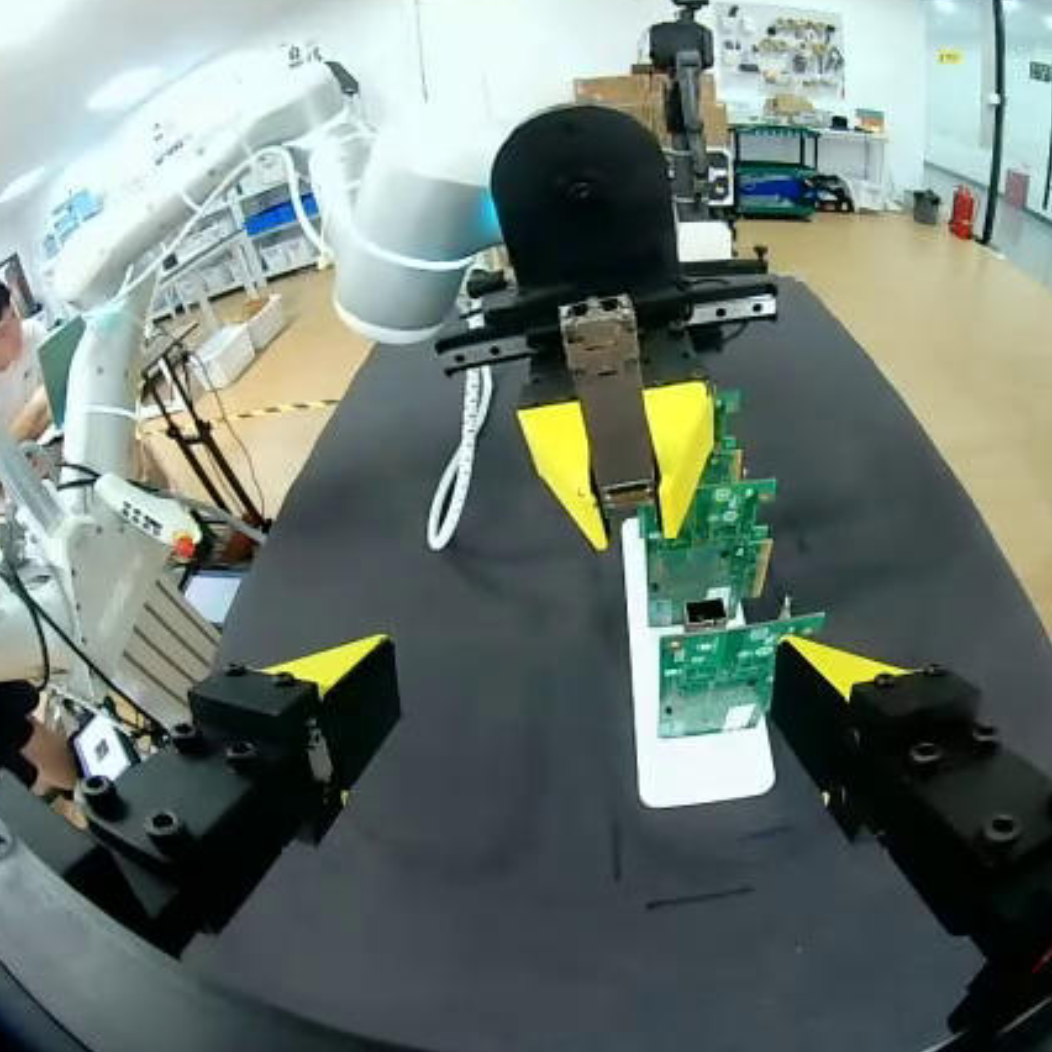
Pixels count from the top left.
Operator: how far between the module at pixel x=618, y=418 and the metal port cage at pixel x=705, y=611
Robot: 10.2 cm.
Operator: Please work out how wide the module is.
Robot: 1.2 cm.
